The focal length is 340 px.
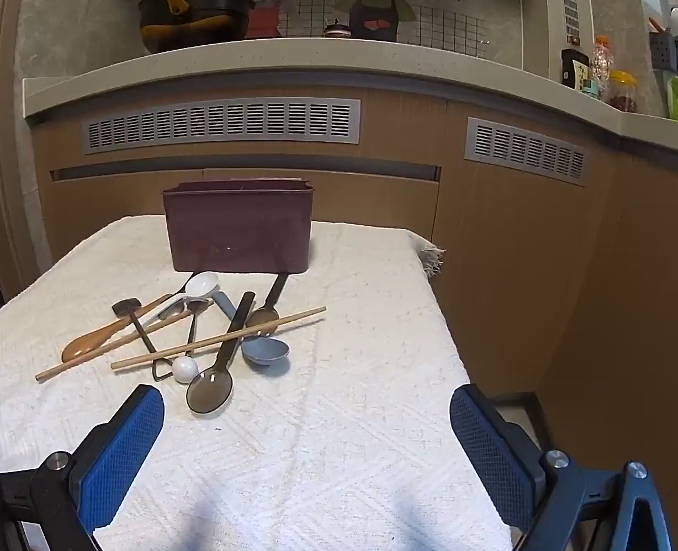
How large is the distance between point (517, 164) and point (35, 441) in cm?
77.1

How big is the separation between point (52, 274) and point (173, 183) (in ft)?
1.008

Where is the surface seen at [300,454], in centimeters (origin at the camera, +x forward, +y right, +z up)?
(19.8, -2.3, -11.5)

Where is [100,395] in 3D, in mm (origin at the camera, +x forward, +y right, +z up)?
(211, -189, -96)

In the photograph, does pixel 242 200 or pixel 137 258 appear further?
pixel 137 258

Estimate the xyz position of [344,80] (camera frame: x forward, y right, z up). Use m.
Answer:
(0.516, 0.016, 0.334)

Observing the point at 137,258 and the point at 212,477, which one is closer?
the point at 212,477

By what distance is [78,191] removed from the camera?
1.983 ft

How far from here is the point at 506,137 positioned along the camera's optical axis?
0.539 m

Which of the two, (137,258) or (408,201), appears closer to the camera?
(137,258)

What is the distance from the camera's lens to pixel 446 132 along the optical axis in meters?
0.545

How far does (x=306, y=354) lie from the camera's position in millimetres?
290

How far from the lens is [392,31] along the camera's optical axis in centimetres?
91.0

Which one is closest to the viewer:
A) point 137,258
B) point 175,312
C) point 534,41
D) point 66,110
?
point 175,312

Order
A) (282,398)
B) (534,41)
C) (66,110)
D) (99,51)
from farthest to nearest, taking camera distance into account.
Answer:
(534,41) > (99,51) > (66,110) > (282,398)

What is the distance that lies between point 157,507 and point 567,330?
0.886 meters

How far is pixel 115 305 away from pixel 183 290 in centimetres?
8.5

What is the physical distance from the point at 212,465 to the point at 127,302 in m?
0.232

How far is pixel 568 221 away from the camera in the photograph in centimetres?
59.8

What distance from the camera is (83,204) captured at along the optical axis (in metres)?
0.618

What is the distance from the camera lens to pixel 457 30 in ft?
2.907

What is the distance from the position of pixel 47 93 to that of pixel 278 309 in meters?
0.751

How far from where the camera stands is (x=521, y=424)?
2.644ft
